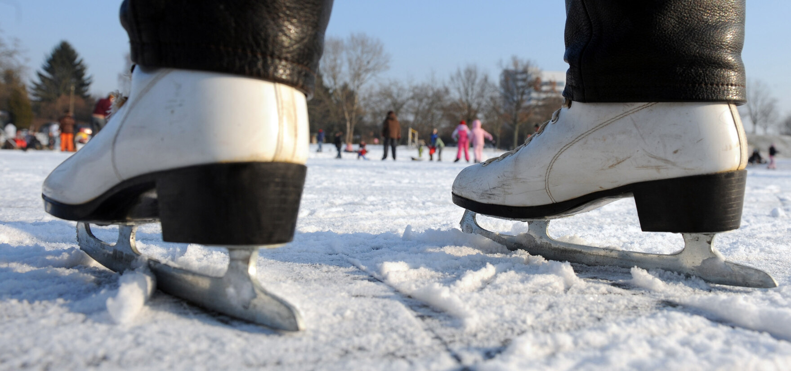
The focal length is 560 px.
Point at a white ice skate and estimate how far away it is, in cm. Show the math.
Position in the image: (618, 166)
Endpoints: (455, 181), (744, 183)
Size in the image = √((744 - 455)² + (183 - 181)²) = 289 px
Physical size ≈ 25.6 cm
Depth = focal length × physical size / size in the image = 560 × 25.6 / 289 = 49.6 cm
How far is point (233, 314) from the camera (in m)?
0.36
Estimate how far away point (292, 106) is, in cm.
38.4
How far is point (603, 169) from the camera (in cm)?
51.1
